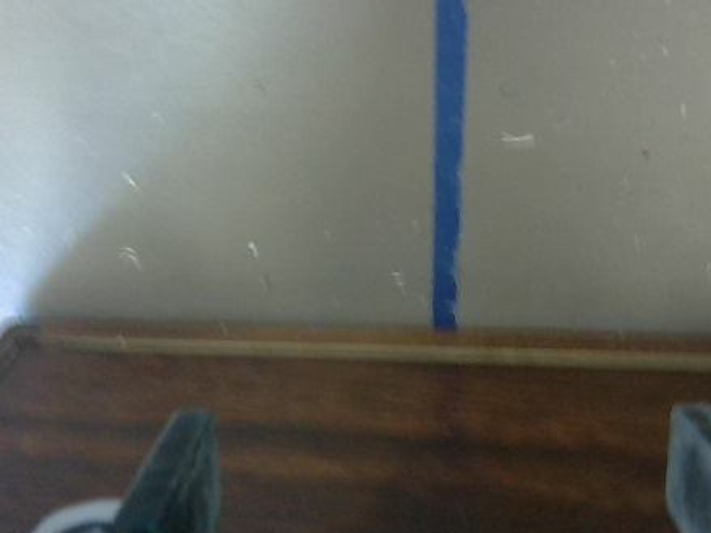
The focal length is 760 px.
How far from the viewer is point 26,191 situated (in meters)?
0.284

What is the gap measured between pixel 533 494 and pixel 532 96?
0.402 ft

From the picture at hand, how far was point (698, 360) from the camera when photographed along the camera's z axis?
0.881ft

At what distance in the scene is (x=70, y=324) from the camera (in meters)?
0.314

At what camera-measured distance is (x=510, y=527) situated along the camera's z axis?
0.732 ft

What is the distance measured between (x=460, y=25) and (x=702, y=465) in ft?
0.475

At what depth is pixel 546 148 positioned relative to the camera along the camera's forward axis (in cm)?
24.2

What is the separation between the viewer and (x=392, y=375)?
27.8 cm

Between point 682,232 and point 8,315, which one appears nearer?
point 682,232

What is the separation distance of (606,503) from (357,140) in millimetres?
137

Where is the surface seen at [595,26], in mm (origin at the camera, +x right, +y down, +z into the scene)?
(70, -70, 216)

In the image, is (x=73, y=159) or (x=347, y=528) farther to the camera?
(x=73, y=159)

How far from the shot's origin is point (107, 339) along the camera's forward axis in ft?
1.002

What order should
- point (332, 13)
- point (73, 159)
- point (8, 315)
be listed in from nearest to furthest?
1. point (332, 13)
2. point (73, 159)
3. point (8, 315)

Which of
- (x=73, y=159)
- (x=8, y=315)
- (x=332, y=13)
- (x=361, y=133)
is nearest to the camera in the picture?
(x=332, y=13)

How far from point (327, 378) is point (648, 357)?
0.117 metres

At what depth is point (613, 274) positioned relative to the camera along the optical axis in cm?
26.8

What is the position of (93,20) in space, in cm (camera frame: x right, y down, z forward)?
(-8.2, -7.7, 23.8)

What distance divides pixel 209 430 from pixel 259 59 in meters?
0.136

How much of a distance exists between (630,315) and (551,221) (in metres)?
0.052

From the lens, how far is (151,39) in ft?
0.785

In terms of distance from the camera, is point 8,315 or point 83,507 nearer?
point 83,507

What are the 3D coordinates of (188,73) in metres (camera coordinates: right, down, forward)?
(-0.054, -0.062, 0.245)
